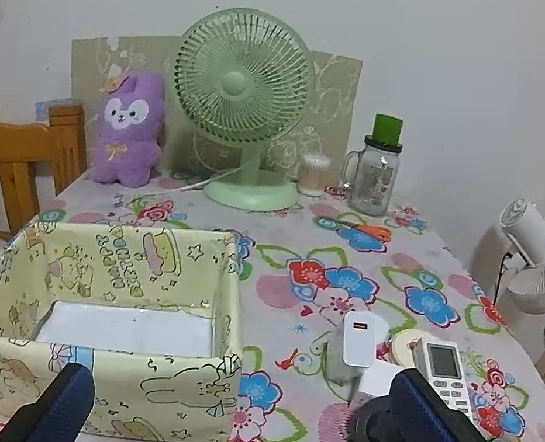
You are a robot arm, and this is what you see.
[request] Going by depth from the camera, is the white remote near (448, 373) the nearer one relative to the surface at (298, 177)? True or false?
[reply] true
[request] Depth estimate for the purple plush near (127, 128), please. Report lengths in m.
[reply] approx. 0.606 meters
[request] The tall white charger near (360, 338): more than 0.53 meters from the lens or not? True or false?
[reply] false
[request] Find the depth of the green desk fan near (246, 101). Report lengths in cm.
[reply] approx. 49.2 centimeters
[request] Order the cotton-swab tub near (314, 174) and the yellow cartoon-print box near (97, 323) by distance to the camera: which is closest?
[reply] the yellow cartoon-print box
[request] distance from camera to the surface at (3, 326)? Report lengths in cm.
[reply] approx. 21.7 centimeters
